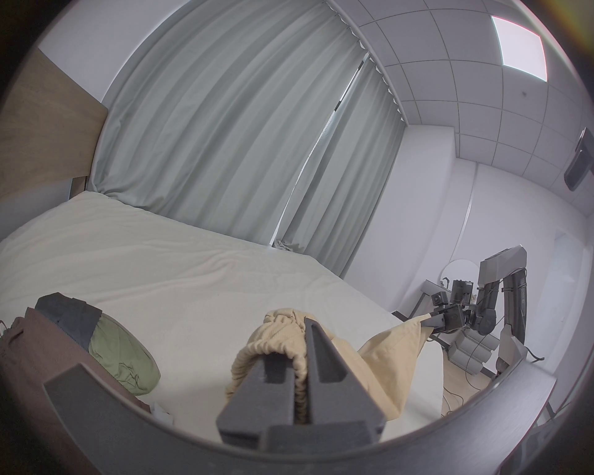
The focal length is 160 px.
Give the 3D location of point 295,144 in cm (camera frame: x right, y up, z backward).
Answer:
(-0.7, 75.5, -119.6)

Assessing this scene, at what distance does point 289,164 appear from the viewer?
1.23m

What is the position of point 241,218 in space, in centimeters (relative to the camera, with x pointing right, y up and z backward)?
(-42.5, 14.9, -119.5)

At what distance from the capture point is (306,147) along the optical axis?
1.26m

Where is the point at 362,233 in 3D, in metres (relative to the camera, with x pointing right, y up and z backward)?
(0.943, 0.065, -2.224)

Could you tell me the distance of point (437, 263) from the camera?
1.86m

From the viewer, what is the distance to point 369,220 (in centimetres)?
222.0

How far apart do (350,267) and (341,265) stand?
185 mm

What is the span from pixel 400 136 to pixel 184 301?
10.184ft

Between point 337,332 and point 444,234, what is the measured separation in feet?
7.79

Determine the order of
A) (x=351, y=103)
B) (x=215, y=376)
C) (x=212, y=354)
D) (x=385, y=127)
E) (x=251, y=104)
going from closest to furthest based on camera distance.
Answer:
(x=215, y=376)
(x=212, y=354)
(x=251, y=104)
(x=351, y=103)
(x=385, y=127)

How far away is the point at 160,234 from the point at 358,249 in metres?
2.26

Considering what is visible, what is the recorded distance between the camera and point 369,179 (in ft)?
6.14

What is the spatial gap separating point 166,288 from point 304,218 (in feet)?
4.17

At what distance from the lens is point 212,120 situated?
0.80 metres

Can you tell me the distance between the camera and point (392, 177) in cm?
210.0

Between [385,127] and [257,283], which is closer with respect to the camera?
[257,283]

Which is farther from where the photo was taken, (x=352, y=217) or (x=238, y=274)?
(x=352, y=217)

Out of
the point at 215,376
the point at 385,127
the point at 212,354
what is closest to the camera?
the point at 215,376

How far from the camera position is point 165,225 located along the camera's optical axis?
74.5 centimetres

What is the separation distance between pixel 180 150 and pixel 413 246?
8.425ft

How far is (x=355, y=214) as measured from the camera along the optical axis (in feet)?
6.33

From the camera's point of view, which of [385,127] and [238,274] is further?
[385,127]
